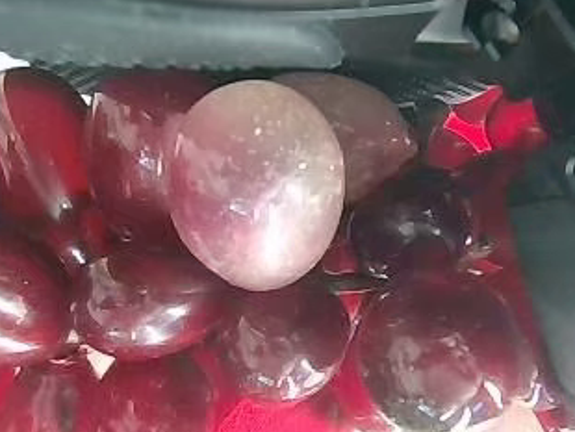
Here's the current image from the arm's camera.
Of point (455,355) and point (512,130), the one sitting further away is point (512,130).
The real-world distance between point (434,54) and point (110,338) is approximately 2.3 inches.
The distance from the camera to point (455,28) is 2.7 inches.
